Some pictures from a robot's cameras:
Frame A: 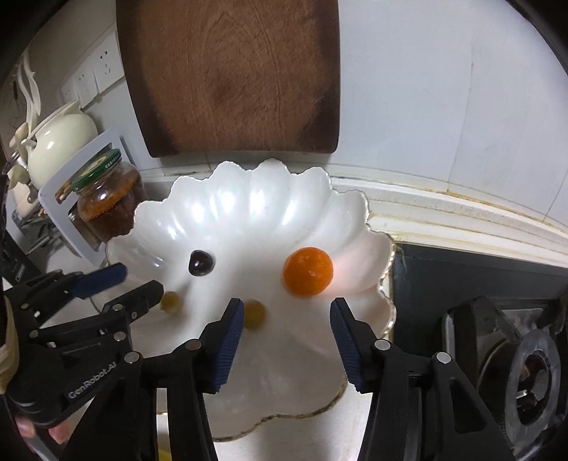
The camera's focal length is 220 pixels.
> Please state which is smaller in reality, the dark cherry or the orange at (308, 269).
dark cherry
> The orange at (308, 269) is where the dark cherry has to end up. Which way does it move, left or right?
right
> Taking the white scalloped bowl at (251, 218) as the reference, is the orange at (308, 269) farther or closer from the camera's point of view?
closer
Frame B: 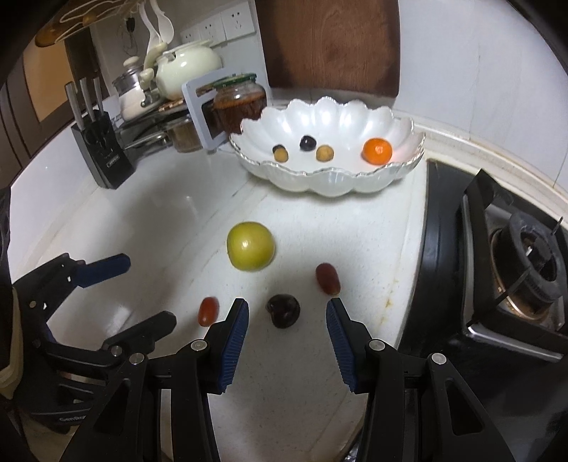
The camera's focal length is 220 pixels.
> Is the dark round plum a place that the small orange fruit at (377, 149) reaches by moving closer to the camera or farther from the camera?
closer
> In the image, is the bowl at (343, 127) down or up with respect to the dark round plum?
up
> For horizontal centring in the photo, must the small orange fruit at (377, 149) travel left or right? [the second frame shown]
left
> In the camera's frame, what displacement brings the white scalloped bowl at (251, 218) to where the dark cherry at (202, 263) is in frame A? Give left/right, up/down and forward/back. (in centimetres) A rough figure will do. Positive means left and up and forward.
[4, -5, -6]
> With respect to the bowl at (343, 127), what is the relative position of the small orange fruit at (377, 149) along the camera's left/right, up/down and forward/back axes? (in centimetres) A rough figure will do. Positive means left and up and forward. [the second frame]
[-2, -9, -9]
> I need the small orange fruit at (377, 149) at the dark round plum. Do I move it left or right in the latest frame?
left
